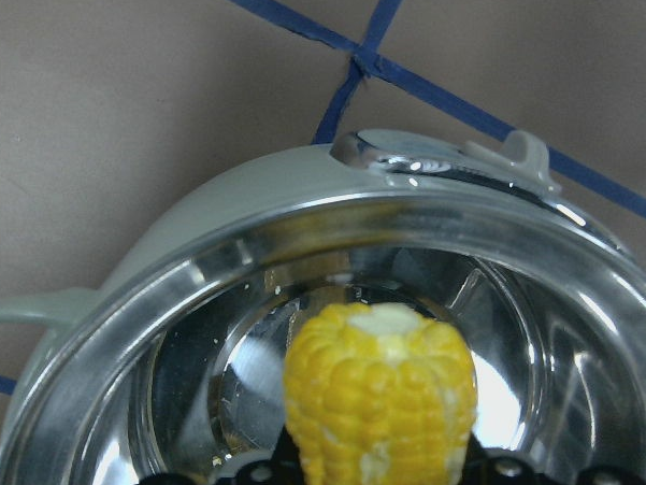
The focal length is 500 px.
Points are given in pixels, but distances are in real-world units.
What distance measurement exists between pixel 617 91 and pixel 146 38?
0.244m

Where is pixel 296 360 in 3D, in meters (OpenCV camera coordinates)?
(-0.007, 0.029, 0.124)

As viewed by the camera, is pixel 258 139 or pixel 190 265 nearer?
pixel 190 265

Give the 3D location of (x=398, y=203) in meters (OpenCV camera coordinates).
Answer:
(0.020, -0.010, 0.134)

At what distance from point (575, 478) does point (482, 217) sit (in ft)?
0.222

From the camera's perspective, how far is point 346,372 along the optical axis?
115 millimetres

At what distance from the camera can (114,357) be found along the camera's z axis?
0.138 metres

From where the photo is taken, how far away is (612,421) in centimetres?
18.7

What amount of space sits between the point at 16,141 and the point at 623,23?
313 millimetres

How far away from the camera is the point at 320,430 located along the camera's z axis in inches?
4.57

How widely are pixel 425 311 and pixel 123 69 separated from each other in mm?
186

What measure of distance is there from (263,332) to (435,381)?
0.417ft

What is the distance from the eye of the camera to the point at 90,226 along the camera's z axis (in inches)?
10.11

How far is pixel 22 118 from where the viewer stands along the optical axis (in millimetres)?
242

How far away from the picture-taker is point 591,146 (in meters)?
0.272

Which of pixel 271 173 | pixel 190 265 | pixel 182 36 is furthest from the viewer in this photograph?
pixel 182 36

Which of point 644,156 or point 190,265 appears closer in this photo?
point 190,265

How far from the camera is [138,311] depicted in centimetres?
13.3

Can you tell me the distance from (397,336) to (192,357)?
0.128 metres

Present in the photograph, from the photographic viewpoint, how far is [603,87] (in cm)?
26.5

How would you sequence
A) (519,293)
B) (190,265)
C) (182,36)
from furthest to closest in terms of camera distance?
(182,36) → (519,293) → (190,265)

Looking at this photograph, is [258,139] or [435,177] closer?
[435,177]

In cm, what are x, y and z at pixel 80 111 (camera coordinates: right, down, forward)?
(-11.7, -6.3, 24.3)
